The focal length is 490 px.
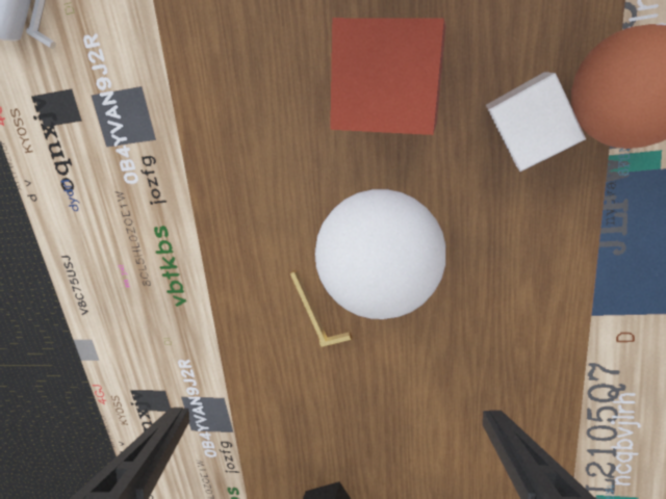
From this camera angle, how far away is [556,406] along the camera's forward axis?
25.4cm

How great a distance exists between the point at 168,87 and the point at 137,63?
0.019m

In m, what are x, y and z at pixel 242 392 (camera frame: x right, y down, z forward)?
(-0.055, 0.088, 0.299)

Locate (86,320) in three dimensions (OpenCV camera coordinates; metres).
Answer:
(-0.156, 0.045, 0.308)

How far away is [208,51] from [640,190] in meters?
0.204

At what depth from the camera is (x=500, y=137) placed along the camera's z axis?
214 millimetres

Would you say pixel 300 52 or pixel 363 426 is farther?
pixel 363 426

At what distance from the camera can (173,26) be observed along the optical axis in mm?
230

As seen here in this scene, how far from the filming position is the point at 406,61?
175 millimetres

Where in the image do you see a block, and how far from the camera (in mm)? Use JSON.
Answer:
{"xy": [536, 121], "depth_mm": 186}

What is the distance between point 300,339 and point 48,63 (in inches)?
7.74

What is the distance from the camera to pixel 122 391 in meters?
0.323

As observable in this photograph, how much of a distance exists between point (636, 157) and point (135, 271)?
0.262 meters

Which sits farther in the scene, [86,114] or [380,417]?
[380,417]

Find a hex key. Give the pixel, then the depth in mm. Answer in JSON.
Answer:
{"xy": [314, 316], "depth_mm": 264}

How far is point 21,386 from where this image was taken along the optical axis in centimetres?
140.3

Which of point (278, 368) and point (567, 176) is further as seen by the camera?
point (278, 368)

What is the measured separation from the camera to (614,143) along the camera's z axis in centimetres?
17.8

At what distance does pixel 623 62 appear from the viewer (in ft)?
0.531

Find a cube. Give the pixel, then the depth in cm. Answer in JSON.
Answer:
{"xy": [386, 74], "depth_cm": 17.8}

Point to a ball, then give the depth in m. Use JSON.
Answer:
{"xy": [380, 254], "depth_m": 0.187}
